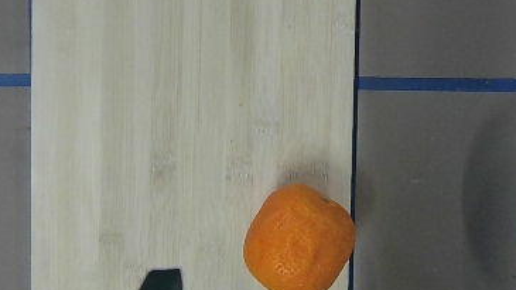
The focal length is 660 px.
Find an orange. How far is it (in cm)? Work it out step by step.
Position in the image: (300, 242)
Endpoints: (264, 287), (331, 198)
Size in pixels = √((331 - 264)² + (287 - 198)²) = 111 px
Real size ≈ 7.4 cm
Distance = focal length × real size / size in pixels = 660 × 7.4 / 111 = 44.0 cm
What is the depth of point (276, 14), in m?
0.48
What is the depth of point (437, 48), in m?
0.49
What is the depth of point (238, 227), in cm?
49.4
